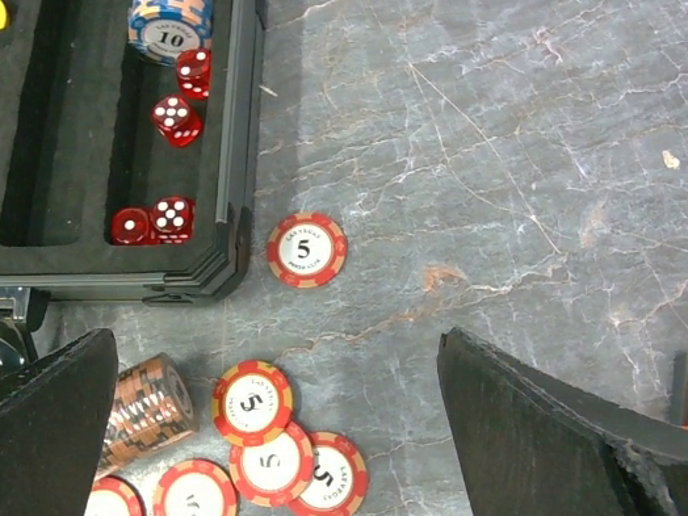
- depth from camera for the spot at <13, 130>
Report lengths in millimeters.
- Maybe 257 millimeters.
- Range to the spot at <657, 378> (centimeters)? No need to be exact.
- It's about 26 centimeters away.
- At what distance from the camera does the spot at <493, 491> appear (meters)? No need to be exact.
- About 0.11 meters.
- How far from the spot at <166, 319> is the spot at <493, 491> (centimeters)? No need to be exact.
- approx 21 centimeters
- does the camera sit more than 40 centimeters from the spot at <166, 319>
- no
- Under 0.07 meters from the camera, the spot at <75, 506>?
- no
